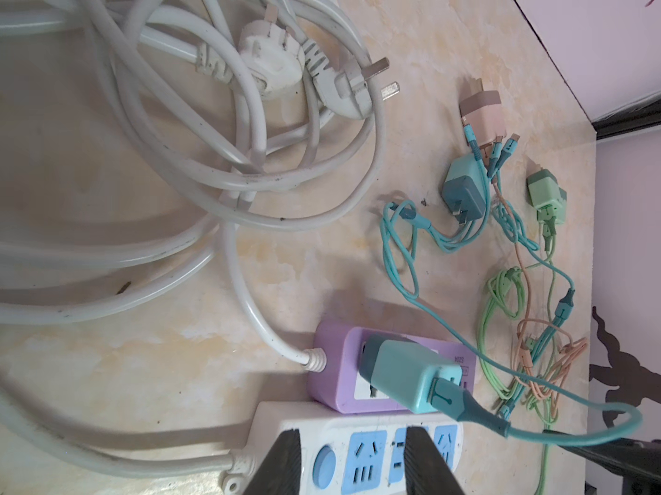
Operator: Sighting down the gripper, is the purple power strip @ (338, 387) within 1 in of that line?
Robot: no
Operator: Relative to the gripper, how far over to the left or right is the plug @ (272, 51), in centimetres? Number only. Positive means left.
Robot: 3.7
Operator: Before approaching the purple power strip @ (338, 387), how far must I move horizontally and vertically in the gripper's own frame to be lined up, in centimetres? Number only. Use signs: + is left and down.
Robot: (0.6, 5.4)
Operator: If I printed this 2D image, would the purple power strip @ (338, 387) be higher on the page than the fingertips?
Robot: yes
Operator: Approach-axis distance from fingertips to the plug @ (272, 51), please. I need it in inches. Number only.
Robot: 4.9
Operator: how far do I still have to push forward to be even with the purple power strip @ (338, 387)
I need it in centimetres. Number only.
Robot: 7.6
